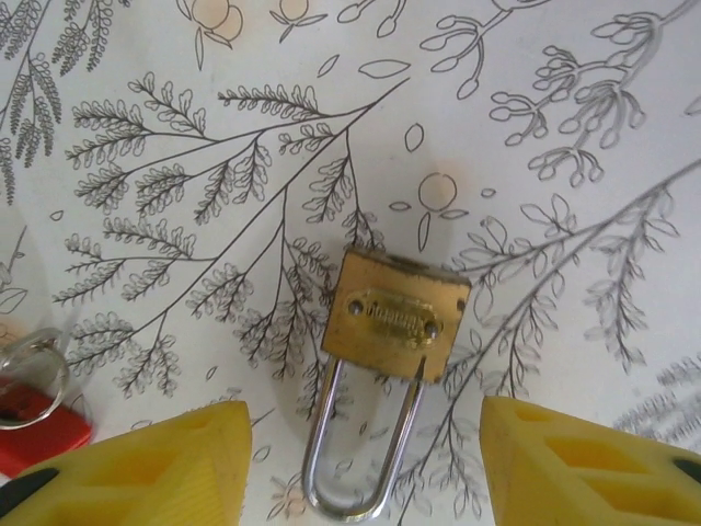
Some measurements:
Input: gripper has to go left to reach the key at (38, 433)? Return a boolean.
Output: True
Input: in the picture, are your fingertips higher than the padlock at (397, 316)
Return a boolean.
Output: False.
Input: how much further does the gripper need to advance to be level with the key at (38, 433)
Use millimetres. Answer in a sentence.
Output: Ignoring sideways offset, the key at (38, 433) is ahead of the fingertips along the gripper's axis by 13 mm.
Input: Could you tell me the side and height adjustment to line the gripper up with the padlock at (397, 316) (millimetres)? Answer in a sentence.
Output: The lateral and vertical move bringing the gripper in line with the padlock at (397, 316) is 8 mm to the right and 19 mm up.
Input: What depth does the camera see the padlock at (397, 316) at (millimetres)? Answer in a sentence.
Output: The depth of the padlock at (397, 316) is 96 mm.
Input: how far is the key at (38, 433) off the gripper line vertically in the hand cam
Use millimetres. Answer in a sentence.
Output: Viewed through the wrist-mounted camera, the key at (38, 433) is displaced vertically from the gripper's boresight by 19 mm down.
